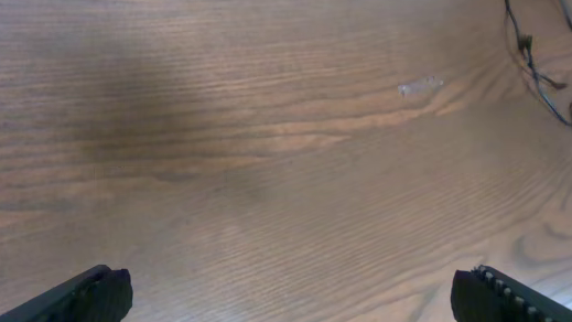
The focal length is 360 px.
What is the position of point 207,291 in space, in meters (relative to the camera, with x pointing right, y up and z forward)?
(-0.064, -0.107, 0.294)

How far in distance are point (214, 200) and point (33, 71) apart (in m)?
0.186

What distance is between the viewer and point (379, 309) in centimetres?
34.3

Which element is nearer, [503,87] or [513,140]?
[513,140]

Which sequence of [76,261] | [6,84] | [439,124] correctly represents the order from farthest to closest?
1. [439,124]
2. [6,84]
3. [76,261]

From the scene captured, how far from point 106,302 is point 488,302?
8.7 centimetres

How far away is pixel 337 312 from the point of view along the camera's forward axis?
32.7 centimetres

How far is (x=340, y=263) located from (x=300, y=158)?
11.0cm

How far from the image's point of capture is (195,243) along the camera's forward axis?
0.304 metres

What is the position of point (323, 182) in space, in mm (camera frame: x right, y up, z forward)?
(38, -22, 367)

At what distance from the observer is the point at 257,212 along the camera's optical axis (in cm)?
33.2

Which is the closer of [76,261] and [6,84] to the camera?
[76,261]

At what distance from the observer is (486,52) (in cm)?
54.8

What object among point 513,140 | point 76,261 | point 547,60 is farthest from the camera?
point 547,60

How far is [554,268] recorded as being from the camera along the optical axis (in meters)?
0.445

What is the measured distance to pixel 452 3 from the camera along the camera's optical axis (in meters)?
0.560

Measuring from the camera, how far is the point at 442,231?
40.1cm

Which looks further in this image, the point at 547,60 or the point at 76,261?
the point at 547,60

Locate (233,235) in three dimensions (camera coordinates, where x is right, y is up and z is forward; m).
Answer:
(-0.046, -0.065, 0.317)

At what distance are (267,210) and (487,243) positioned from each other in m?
0.276

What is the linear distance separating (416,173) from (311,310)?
0.200 meters

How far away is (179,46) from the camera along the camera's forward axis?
0.360 metres

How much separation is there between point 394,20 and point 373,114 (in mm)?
164
